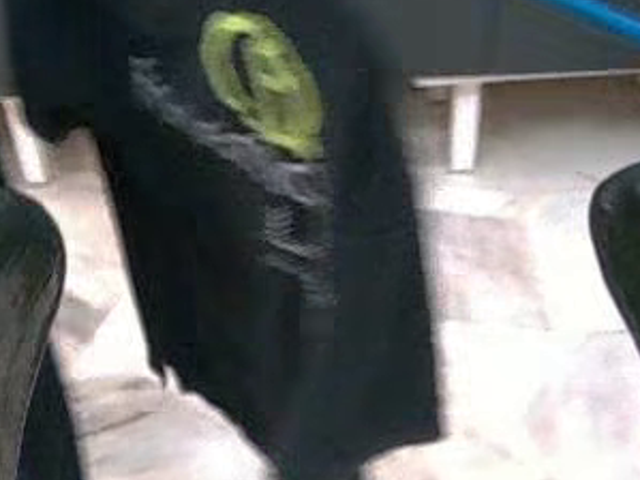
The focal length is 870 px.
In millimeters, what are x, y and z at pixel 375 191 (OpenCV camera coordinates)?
(24, -21, 389)

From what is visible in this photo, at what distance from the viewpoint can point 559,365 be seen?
3.661 feet

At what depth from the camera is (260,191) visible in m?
0.450

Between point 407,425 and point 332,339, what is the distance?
0.241 ft

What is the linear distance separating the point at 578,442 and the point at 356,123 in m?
0.763

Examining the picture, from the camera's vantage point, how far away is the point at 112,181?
606 mm

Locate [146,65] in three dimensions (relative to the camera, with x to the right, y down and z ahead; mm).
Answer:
(-95, -94, 474)

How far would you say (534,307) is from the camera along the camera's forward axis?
1207mm

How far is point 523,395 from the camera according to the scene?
108.3 centimetres

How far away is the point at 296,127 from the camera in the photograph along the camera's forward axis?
404 millimetres

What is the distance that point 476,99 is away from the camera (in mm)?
1356

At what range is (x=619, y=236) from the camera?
9.8 centimetres

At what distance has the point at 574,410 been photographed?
105.8cm

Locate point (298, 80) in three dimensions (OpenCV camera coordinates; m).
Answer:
(-0.010, -0.070, 0.391)
